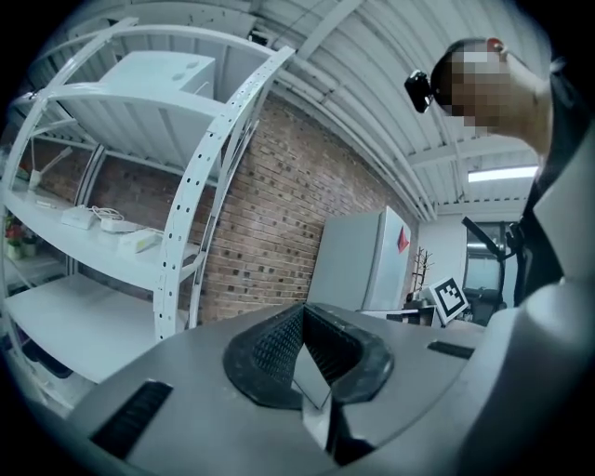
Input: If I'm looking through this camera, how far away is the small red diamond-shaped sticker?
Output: 0.825 m
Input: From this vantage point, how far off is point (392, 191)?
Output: 2.096 m
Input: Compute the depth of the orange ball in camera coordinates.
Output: Not in the image
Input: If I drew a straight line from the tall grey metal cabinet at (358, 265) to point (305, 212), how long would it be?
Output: 0.622 m
